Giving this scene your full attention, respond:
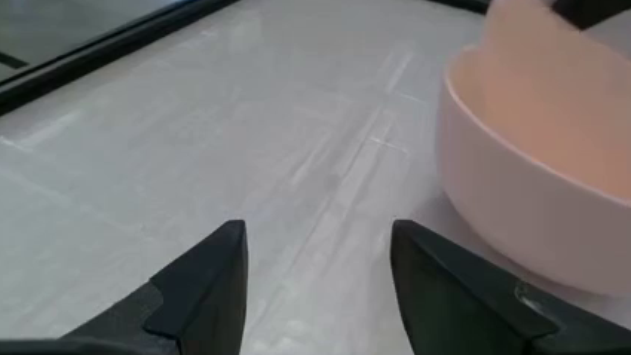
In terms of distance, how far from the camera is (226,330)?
83mm

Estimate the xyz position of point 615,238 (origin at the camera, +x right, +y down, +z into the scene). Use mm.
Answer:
(127, 26, 216)

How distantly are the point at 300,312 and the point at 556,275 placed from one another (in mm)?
130

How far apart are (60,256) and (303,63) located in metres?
0.300

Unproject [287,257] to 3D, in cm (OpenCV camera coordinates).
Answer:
(-1.7, 4.5, 27.0)

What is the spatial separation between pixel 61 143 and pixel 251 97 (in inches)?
6.09

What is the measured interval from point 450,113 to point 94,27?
2424 millimetres

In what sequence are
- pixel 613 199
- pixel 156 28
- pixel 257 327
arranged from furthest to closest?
pixel 156 28 → pixel 257 327 → pixel 613 199

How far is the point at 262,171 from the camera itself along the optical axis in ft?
1.070

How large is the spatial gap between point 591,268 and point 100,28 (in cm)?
247.0

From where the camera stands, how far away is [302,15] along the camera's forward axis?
57.4 cm

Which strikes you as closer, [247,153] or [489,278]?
[489,278]

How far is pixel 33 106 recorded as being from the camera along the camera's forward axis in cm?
34.0

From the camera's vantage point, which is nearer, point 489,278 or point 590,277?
point 489,278

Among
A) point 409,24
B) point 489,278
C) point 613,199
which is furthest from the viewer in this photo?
point 409,24

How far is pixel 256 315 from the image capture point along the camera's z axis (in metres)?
0.237

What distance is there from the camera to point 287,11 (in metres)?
0.576

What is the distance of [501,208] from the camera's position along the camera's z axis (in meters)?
0.247

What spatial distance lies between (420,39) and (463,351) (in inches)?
21.18

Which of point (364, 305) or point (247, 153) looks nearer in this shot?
point (364, 305)

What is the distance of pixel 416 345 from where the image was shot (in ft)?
0.310

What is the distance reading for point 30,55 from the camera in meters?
1.959

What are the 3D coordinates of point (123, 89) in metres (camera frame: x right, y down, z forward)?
(-0.157, -0.072, 0.379)
